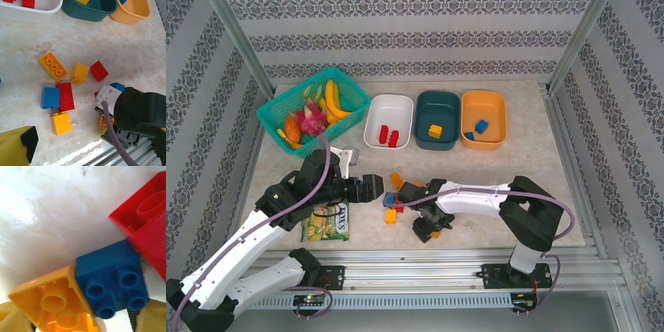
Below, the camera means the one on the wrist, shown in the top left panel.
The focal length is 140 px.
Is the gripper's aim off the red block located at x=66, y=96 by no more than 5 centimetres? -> No.
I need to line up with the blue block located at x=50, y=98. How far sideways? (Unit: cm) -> 9.4 centimetres to the left or so.
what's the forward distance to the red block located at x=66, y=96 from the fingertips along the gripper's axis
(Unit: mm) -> Close to 193 millimetres.
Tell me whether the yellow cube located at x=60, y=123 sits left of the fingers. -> Yes.
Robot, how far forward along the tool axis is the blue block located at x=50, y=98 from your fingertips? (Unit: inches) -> Still 6.5 inches.
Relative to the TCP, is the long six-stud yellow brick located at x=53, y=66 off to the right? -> No.
